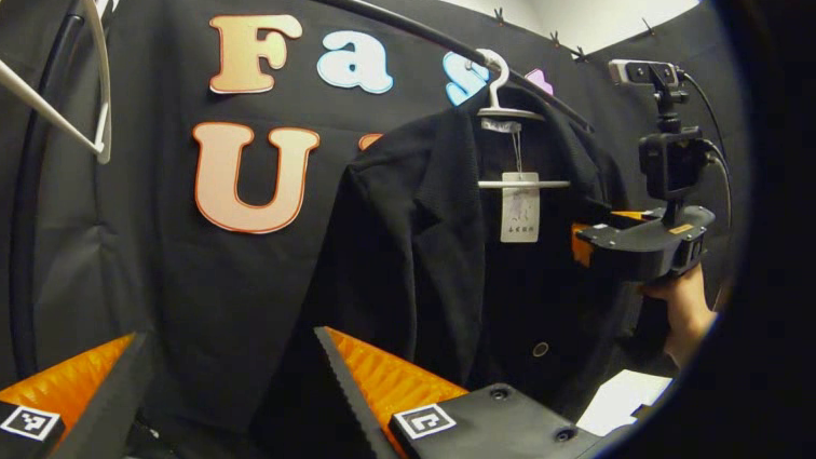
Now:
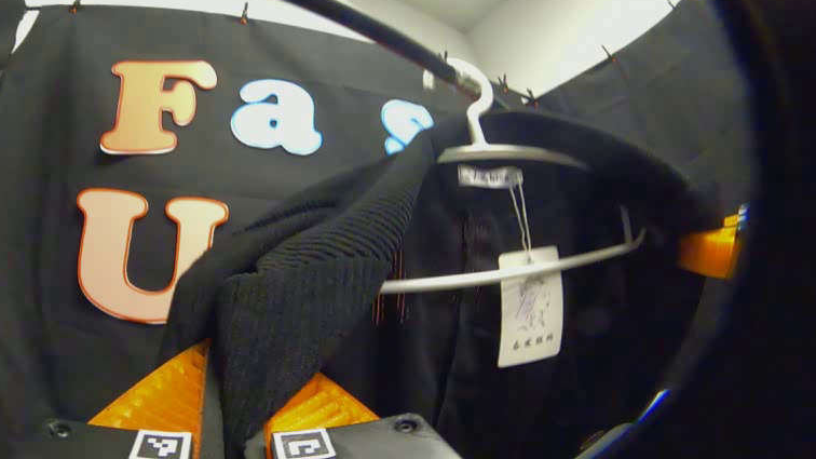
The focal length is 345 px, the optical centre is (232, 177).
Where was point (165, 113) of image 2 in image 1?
[262, 59]
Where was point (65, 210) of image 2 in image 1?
[180, 141]
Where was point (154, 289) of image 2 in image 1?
[260, 204]
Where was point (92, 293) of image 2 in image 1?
[207, 211]
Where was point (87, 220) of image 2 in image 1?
[203, 149]
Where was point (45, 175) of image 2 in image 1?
[160, 113]
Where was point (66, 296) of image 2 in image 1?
[182, 215]
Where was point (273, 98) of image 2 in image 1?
[351, 46]
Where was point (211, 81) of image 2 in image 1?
[297, 32]
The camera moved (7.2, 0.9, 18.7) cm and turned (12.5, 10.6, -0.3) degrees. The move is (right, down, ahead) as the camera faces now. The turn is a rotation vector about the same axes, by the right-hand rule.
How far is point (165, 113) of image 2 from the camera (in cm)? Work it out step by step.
Match in image 1: (262, 59)
Lens distortion: too large to triangulate
Estimated depth ≈ 84.3 cm
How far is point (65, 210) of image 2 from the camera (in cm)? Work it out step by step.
Match in image 1: (180, 141)
Lens distortion: too large to triangulate
Estimated depth ≈ 75.1 cm
